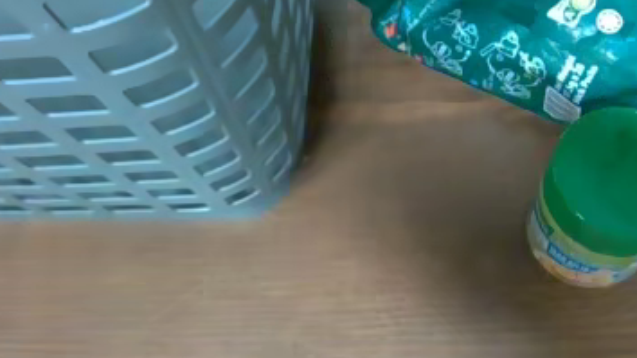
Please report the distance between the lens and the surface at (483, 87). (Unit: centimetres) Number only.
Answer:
35.3
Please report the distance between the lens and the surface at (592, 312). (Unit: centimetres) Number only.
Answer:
30.0
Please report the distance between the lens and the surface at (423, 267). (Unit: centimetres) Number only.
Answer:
32.9
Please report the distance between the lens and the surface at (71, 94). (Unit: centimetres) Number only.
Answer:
19.9
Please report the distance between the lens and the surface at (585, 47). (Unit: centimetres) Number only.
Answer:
28.9
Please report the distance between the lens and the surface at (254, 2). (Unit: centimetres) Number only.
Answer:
21.1
